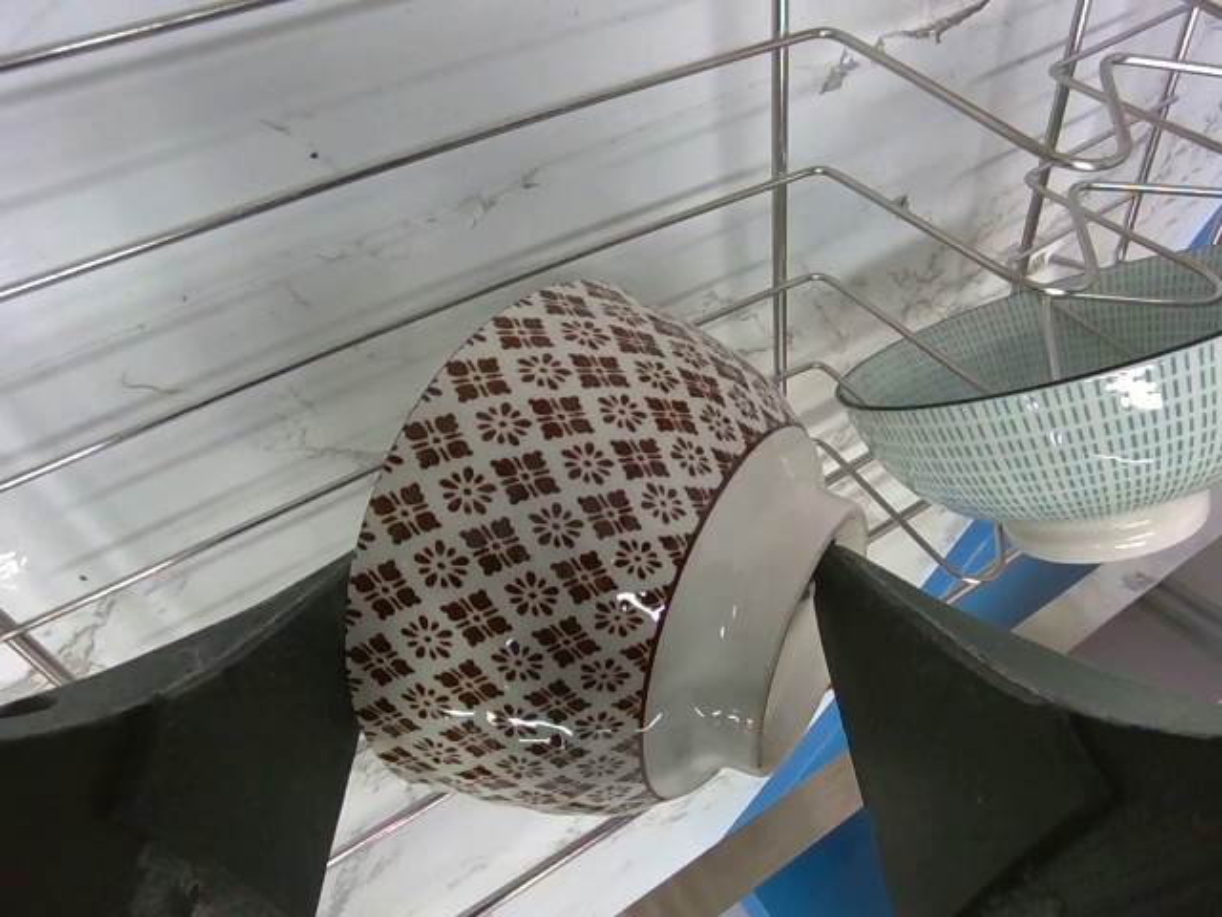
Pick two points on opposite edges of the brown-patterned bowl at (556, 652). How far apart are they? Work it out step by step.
Real span ≈ 8.8 cm
Opposite edges: (545, 811), (666, 313)
Apparent span = sqrt((666 - 545)^2 + (811 - 313)^2) = 512 px
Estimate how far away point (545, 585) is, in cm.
10.6
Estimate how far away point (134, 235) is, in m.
0.143
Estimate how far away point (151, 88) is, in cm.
13.2
